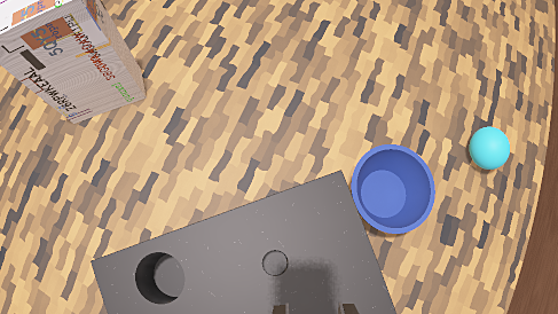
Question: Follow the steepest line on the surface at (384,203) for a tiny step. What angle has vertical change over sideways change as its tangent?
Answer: 0 degrees

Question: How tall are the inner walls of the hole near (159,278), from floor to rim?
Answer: 4.5 centimeters

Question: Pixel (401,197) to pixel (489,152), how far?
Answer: 9.0 centimeters

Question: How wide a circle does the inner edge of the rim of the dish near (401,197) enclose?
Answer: 6.3 centimeters

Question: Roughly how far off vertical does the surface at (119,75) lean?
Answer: 0 degrees

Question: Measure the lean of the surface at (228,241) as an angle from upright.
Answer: 90 degrees

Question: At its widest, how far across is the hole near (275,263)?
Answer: 1.7 centimeters

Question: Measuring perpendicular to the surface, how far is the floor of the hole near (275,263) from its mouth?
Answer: 1.3 centimeters

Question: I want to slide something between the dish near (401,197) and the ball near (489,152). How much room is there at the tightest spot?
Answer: 5.8 centimeters

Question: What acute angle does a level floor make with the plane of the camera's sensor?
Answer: 16 degrees

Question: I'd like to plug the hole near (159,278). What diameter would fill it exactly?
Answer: 3.5 centimeters

